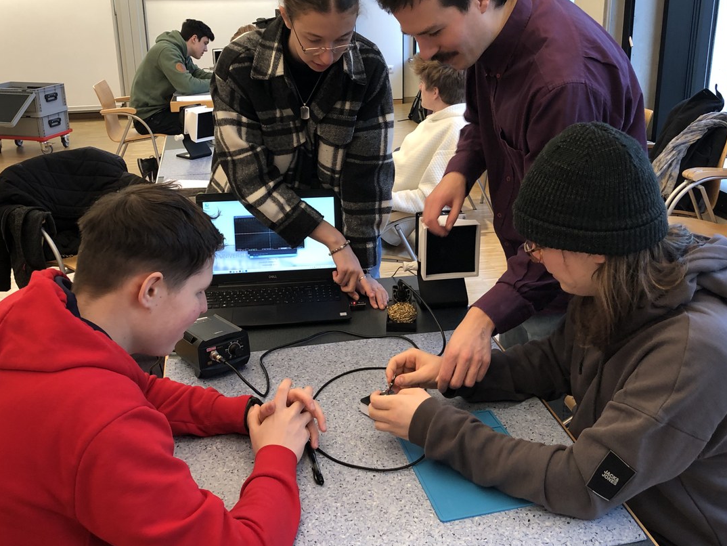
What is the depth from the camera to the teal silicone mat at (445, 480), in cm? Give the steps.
Edges: (476, 410), (514, 509)
Physical span across the line of sight ≈ 15.1 cm
Span in the image = √((514 − 476)² + (509 − 410)²) = 106 px
Focal length ≈ 710 px
Distance from the camera = focal length × physical span / span in the image = 710 × 15.1 / 106 = 101.1 cm
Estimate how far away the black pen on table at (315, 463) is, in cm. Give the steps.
Edges: (307, 441), (321, 485)
Physical span across the line of sight ≈ 7.0 cm
Span in the image = √((321 − 307)² + (485 − 441)²) = 46 px
Distance from the camera = focal length × physical span / span in the image = 710 × 7.0 / 46 = 108.0 cm
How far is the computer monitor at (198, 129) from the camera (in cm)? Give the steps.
Edges: (197, 105), (198, 158)
Physical span across the line of sight ≈ 25.7 cm
Span in the image = √((198 − 197)² + (158 − 105)²) = 53 px
Distance from the camera = focal length × physical span / span in the image = 710 × 25.7 / 53 = 344.3 cm
